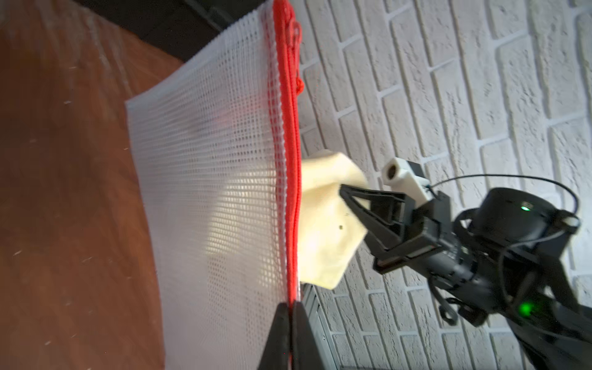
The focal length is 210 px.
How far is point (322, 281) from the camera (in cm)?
24.6
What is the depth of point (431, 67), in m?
0.390
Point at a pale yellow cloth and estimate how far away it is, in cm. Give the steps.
Position in the image: (331, 232)
Edges: (329, 288), (336, 152)
Size in the image = sqrt((336 - 329)^2 + (288 - 152)^2) = 136 px
Actual size: about 15.2 cm
Distance = focal length * actual size / size in the image = 210 * 15.2 / 136 = 23.5 cm
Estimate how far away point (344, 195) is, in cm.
23.7
